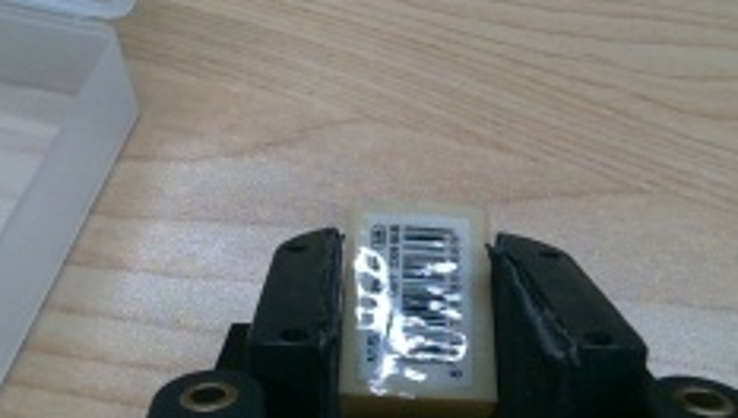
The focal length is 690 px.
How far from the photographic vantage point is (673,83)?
0.471 feet

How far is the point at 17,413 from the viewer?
0.339 feet

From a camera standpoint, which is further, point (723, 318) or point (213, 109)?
point (213, 109)

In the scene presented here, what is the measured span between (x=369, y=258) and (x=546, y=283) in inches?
0.92

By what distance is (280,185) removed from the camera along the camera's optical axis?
0.418 ft

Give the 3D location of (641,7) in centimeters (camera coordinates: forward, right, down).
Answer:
(15.5, 5.9, -4.4)

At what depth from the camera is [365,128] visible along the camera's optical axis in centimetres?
13.5

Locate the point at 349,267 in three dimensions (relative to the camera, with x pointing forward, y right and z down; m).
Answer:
(0.091, -0.003, 0.008)

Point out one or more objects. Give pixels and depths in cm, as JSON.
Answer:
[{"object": "box wall", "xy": [30, 302], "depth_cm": 11.0}, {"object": "small cream block", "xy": [419, 318], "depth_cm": 8.8}]

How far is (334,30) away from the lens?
0.488 ft

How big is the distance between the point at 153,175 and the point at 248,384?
0.068m

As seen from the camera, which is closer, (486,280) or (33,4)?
(486,280)

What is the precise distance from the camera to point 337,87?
0.460 ft

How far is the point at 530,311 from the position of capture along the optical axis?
7.9 cm

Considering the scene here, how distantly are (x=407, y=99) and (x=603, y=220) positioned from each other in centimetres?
4.4

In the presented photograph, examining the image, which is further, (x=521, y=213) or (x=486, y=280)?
(x=521, y=213)

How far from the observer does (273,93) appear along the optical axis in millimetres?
139
